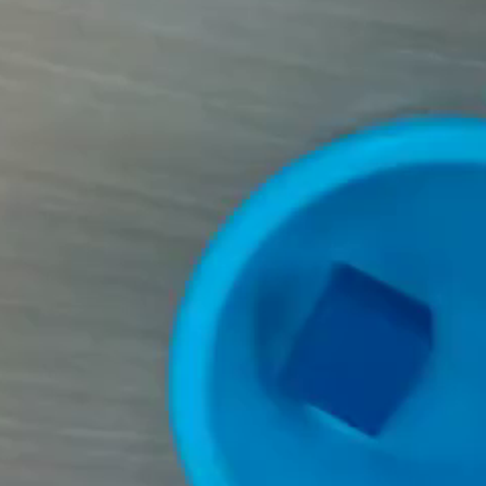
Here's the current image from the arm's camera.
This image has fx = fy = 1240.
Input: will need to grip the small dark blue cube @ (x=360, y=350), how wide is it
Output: 2.7 cm
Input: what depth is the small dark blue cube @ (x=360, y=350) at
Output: 26.4 cm
